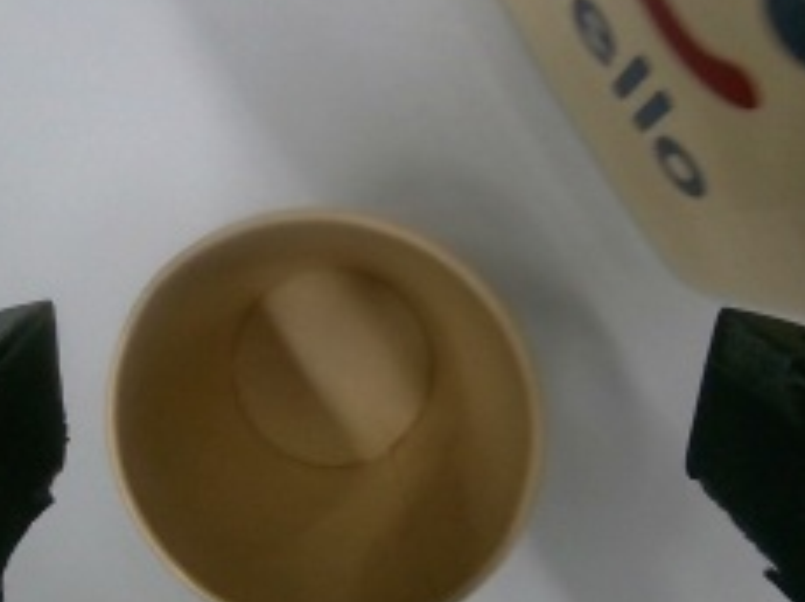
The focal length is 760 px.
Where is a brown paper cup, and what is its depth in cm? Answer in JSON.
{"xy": [330, 425], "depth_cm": 20.8}
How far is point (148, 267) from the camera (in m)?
0.21
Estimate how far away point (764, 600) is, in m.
0.21
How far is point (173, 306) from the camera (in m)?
0.14
